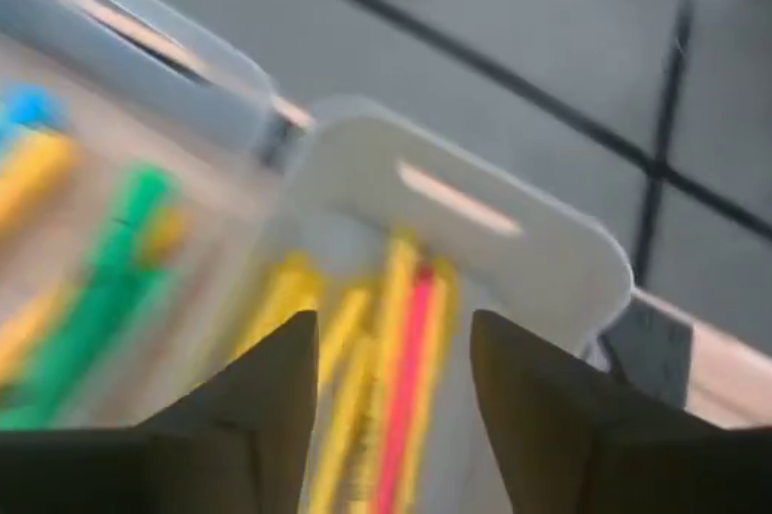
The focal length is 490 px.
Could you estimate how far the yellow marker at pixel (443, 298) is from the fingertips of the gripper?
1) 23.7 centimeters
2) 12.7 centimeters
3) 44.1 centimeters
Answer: 2) 12.7 centimeters
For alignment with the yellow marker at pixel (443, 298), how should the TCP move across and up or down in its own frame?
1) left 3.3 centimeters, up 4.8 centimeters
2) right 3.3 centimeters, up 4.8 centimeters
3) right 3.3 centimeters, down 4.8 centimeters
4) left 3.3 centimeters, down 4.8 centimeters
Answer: 3) right 3.3 centimeters, down 4.8 centimeters
